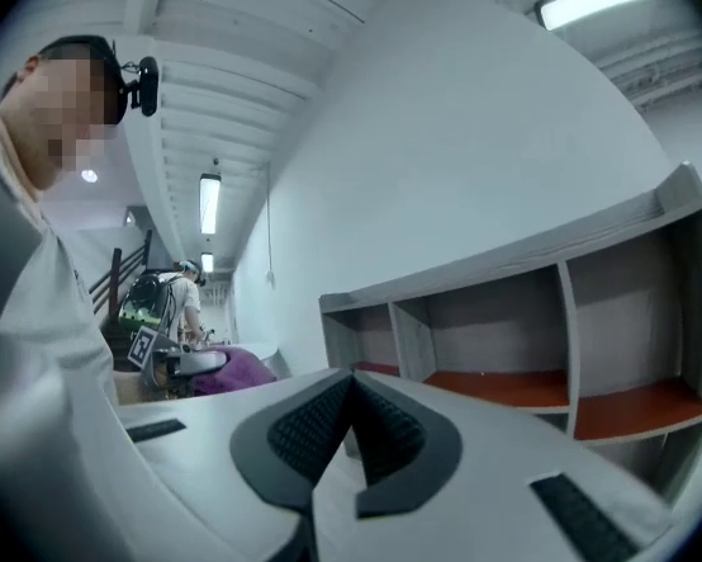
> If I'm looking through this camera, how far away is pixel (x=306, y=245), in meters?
1.036 m
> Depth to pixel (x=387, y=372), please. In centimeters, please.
51.4 cm
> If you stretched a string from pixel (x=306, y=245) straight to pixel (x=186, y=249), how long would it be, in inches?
140.1 in
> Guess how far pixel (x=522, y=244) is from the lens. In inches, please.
11.6 in
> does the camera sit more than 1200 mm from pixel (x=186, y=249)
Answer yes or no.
yes
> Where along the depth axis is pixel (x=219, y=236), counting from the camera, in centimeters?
288.7 cm
